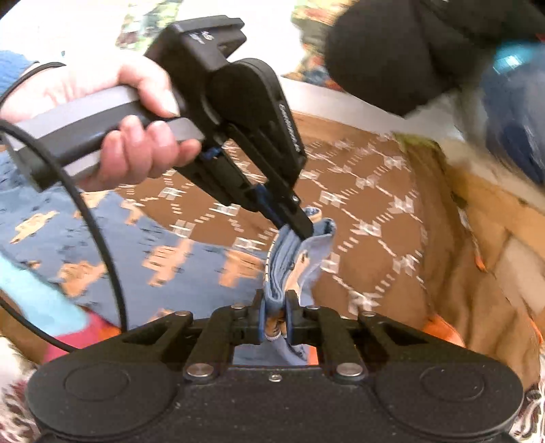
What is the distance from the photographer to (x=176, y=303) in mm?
226

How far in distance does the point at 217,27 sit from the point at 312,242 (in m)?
0.191

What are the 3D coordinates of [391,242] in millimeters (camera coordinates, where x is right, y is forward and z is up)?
(144, 297, -8)

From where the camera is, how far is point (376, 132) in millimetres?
616

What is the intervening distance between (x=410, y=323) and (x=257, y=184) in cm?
19.6

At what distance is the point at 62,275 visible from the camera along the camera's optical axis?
0.203 m

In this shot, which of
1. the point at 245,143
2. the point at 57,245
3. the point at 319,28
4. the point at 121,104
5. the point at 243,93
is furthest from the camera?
the point at 319,28

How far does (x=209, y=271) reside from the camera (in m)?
0.281

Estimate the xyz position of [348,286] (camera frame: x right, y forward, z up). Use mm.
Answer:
(80, 272, -56)

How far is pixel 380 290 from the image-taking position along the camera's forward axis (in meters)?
0.255

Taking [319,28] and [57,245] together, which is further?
[319,28]

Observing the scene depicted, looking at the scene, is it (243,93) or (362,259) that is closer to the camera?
(243,93)

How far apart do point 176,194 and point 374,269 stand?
31.5cm

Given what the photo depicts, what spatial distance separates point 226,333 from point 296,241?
0.469 feet

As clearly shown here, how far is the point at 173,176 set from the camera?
1.385ft

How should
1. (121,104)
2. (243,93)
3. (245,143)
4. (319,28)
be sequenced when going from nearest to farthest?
(121,104) → (243,93) → (245,143) → (319,28)

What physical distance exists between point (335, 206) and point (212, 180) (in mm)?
204

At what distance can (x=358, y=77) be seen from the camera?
359 millimetres

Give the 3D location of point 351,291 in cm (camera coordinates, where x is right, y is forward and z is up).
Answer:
(8.2, 26.6, -6.1)

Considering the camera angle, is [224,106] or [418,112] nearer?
[224,106]

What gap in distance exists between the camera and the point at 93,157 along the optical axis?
101 millimetres

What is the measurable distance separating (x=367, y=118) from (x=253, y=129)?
1.898 ft

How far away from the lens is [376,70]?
0.329 meters
